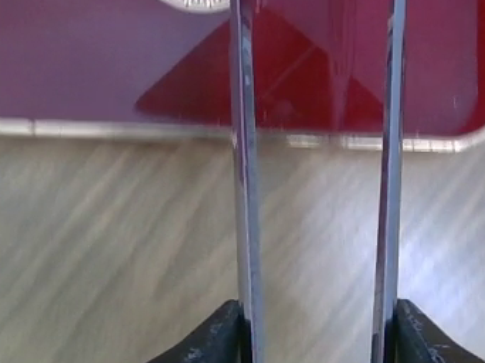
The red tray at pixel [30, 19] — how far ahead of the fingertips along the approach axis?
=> Still 11.3 centimetres.
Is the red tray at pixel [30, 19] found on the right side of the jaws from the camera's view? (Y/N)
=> N
